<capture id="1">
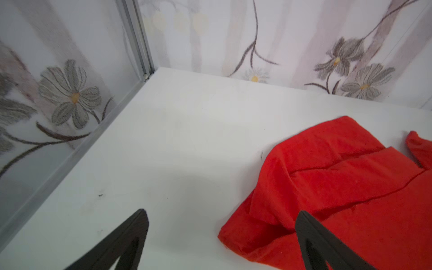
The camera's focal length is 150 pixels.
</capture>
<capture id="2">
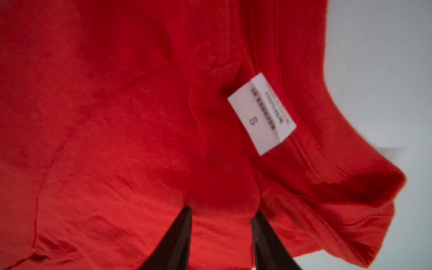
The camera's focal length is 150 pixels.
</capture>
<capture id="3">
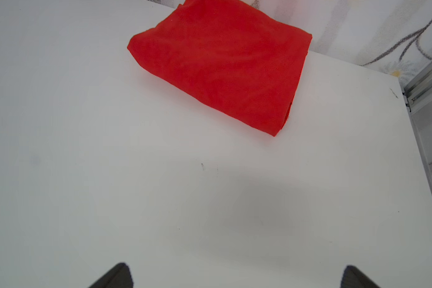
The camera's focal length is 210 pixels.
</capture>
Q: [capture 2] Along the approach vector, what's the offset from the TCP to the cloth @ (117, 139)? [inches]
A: 0.3
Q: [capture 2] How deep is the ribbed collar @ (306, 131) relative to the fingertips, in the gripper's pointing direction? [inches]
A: 0.4
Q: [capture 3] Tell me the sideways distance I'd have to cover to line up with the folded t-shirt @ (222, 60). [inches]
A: 0.6 left
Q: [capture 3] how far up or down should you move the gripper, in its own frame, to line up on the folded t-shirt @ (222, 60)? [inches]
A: 2.8 up
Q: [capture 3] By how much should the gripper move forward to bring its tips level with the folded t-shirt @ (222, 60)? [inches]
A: 11.3
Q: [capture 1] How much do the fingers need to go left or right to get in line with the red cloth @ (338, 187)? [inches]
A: 7.3 right
